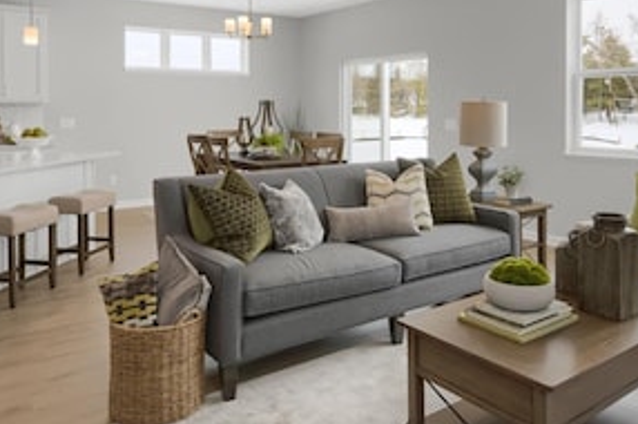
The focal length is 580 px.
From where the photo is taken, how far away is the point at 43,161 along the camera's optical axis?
182 inches

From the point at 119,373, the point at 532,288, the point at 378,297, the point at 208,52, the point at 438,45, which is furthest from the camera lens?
the point at 208,52

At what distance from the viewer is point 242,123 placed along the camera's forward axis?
6889 mm

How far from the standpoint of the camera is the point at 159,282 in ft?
9.60

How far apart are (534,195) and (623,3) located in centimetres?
191

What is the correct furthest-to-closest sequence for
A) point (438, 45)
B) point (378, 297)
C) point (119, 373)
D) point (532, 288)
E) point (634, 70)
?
point (438, 45), point (634, 70), point (378, 297), point (119, 373), point (532, 288)

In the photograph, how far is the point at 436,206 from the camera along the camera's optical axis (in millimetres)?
3792

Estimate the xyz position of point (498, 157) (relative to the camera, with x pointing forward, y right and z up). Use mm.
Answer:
(5785, 1815, 577)

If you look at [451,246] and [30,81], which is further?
[30,81]

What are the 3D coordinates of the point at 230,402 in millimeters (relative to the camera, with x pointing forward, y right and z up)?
(2750, -382, -811)

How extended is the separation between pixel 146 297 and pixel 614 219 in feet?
7.28

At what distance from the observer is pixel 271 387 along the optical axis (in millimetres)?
2883

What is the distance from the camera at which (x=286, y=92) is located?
8.64m

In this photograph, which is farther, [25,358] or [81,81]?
[81,81]

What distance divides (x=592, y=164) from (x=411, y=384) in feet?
11.7

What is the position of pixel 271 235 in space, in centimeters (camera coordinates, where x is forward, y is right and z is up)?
(316, -25, -10)

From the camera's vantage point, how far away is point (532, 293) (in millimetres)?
2186

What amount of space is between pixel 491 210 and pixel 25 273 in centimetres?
344

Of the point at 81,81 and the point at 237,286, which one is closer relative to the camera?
the point at 237,286

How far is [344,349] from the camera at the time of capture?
10.7 feet

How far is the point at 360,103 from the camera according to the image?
7.86 metres

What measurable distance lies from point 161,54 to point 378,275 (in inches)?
223

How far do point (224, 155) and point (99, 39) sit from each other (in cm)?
273
